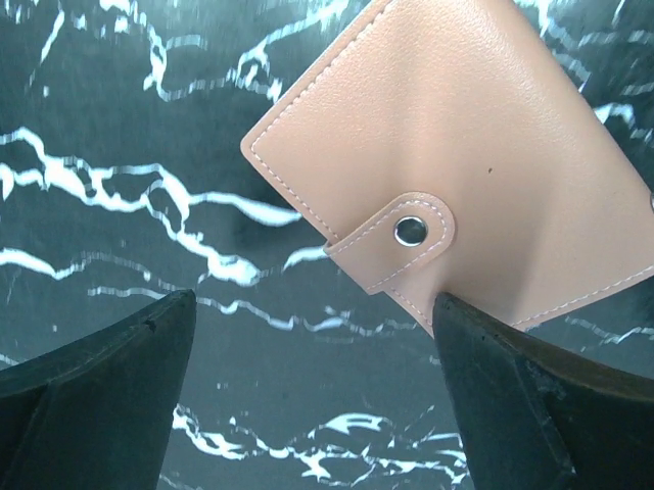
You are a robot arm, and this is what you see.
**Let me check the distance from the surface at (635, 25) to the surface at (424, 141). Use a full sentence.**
The direct distance between the surface at (635, 25) and the surface at (424, 141) works out to 6.0 cm.

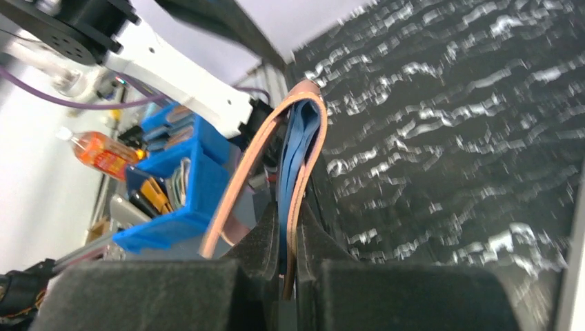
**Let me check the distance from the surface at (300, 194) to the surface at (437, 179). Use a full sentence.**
The direct distance between the surface at (300, 194) and the surface at (437, 179) works out to 38.1 cm.

